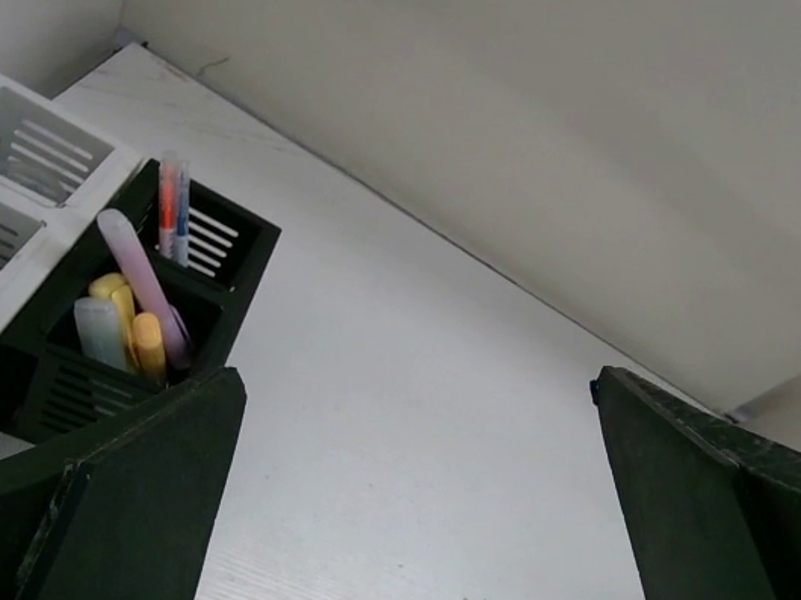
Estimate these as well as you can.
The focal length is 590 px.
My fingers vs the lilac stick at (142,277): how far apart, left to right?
17.3 centimeters to the left

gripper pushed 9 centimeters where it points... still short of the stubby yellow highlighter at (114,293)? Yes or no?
yes

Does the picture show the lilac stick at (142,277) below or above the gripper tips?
above

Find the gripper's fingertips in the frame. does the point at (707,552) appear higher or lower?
lower

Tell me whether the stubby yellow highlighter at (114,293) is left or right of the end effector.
left

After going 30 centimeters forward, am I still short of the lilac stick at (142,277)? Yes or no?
no

